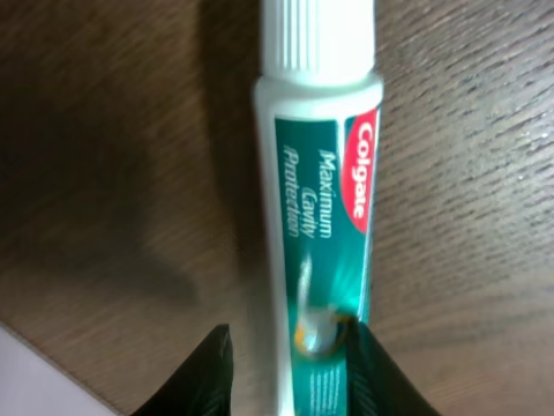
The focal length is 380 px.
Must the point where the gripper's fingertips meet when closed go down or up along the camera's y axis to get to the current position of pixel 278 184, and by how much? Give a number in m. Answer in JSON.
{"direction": "up", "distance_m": 0.039}

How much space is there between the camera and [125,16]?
0.070 m

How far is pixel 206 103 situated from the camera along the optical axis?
0.078 m

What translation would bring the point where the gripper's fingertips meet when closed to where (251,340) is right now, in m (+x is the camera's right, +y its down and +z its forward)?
(-0.009, 0.007, 0.022)

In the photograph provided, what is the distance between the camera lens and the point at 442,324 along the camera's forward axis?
0.374 feet

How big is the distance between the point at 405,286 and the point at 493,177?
0.037 meters

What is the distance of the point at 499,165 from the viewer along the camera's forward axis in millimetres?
86

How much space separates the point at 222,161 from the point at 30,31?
0.145ft

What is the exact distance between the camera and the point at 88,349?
0.120 metres

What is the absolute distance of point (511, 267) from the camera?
0.102 m

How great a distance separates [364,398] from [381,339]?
50 mm

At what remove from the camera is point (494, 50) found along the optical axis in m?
0.073

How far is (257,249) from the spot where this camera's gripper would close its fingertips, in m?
0.025

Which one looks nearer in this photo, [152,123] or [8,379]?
[152,123]

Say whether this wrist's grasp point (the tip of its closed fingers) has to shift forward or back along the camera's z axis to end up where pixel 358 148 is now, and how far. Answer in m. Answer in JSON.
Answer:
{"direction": "back", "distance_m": 0.021}

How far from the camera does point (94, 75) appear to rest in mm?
75

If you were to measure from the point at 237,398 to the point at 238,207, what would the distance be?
8.0 centimetres

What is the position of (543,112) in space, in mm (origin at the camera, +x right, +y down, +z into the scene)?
(57, -21, 79)

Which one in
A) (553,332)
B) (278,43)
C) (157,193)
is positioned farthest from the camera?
(553,332)

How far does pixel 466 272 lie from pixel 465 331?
0.081 feet

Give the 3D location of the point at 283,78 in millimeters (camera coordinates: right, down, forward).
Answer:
(1, -24, 70)

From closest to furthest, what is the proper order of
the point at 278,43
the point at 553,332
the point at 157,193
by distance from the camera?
the point at 278,43, the point at 157,193, the point at 553,332

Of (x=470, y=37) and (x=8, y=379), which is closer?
(x=470, y=37)

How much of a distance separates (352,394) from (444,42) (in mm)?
75

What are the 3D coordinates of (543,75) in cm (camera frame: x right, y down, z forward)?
(5.4, -2.7, 7.5)

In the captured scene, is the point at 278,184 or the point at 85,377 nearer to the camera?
the point at 278,184

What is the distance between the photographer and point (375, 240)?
0.319 ft
